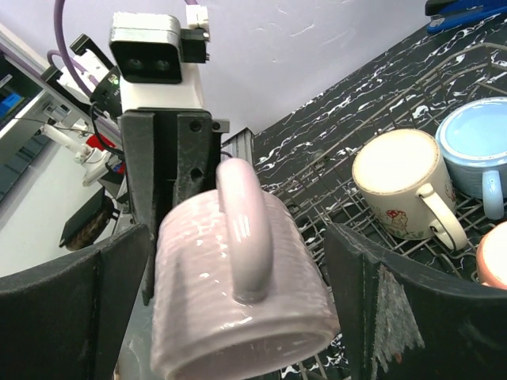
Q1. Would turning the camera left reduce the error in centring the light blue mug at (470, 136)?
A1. no

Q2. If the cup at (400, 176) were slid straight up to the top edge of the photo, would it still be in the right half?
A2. yes

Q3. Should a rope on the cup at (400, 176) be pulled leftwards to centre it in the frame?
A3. yes

